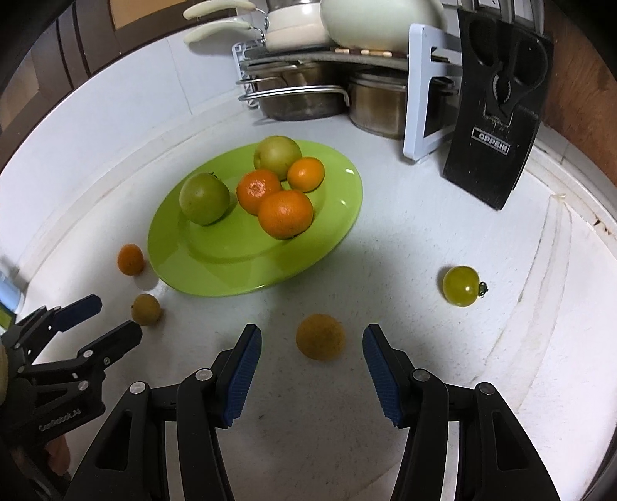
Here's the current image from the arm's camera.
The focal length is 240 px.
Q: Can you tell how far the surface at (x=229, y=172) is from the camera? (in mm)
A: 265
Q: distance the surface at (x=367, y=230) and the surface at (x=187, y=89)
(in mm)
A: 465
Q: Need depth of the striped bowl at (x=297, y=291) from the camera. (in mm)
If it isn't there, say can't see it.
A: can't see it
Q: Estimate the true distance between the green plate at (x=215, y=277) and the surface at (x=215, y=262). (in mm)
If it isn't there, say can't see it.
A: 22
